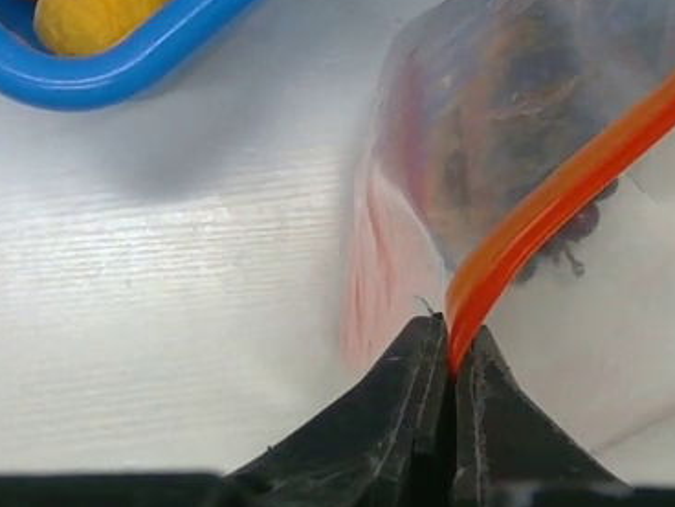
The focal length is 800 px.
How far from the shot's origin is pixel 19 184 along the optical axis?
0.406 metres

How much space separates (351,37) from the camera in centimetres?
42.4

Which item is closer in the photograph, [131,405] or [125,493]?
[125,493]

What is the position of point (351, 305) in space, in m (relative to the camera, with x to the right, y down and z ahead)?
(0.009, 0.026, 0.408)

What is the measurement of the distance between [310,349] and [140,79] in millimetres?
168

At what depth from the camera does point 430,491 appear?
0.095m

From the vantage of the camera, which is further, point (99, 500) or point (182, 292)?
point (182, 292)

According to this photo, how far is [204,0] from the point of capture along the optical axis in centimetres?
29.2

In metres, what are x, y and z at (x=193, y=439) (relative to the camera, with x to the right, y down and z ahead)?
(-0.066, 0.089, 0.399)

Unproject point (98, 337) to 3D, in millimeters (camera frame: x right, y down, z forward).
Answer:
(-110, 39, 402)

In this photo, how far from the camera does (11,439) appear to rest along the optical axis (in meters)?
0.395

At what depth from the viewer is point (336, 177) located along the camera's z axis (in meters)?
0.417

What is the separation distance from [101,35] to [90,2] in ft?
0.049

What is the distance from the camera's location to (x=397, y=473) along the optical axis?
79mm

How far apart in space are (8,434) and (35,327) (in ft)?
0.162

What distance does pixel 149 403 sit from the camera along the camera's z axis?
1.313ft

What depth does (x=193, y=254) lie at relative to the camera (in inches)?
16.08

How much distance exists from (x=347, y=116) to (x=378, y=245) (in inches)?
2.88

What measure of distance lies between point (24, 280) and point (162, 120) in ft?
0.323

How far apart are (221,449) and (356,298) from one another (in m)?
0.097

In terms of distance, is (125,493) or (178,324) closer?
(125,493)
